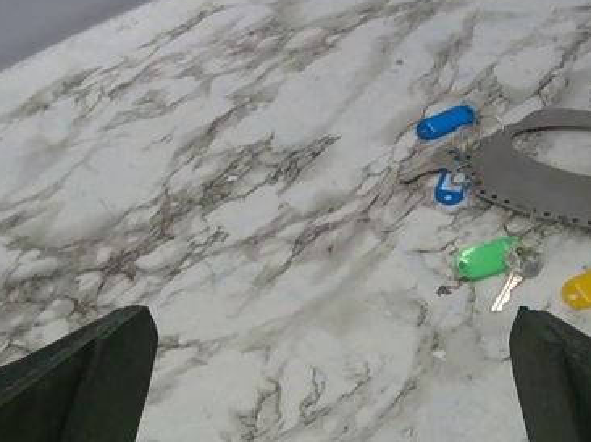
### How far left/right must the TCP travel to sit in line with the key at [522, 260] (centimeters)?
About 11.2 centimeters right, I think.

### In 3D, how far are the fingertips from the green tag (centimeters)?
27.9 centimeters away.

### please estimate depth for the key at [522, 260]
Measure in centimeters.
That's 41.2 centimeters.

